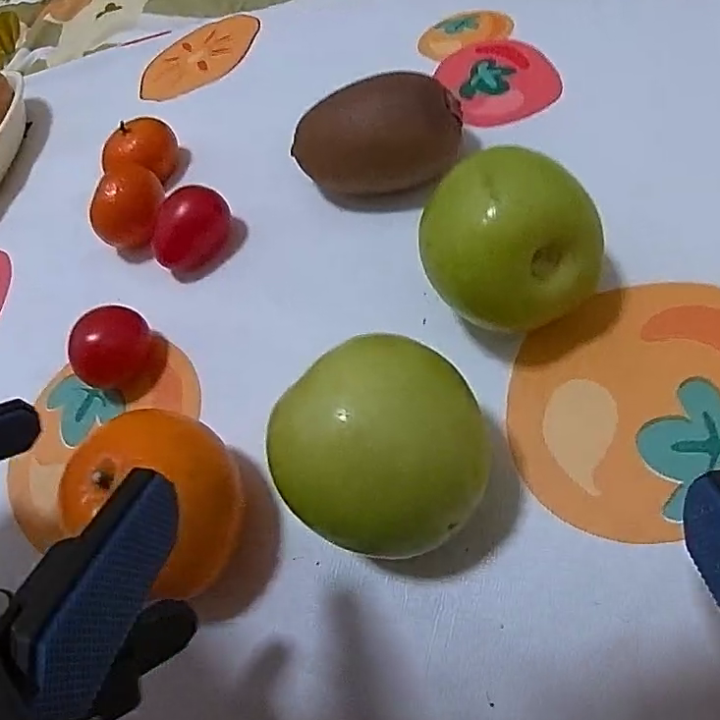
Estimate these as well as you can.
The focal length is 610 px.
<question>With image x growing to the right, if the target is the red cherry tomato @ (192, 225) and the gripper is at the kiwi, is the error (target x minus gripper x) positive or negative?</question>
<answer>negative</answer>
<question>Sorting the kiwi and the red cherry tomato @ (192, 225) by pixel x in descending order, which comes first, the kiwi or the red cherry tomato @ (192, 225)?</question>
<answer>the kiwi</answer>
